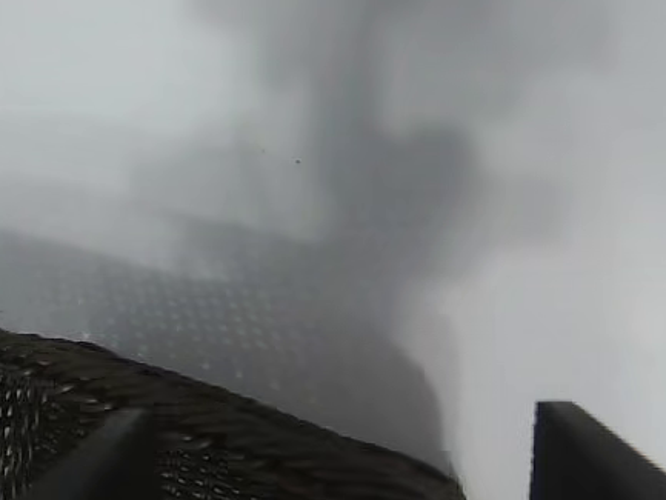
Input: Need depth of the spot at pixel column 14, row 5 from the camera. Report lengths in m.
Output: Around 0.471 m.
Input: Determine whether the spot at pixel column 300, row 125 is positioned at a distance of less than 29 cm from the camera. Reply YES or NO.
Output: NO.
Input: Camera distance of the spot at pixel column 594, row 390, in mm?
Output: Around 316 mm.
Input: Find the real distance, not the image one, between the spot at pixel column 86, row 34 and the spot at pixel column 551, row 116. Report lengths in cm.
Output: Around 26.3 cm.
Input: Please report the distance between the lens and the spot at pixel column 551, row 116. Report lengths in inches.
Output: Around 13.2 in.
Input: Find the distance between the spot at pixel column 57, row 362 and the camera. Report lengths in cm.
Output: Around 29.3 cm.
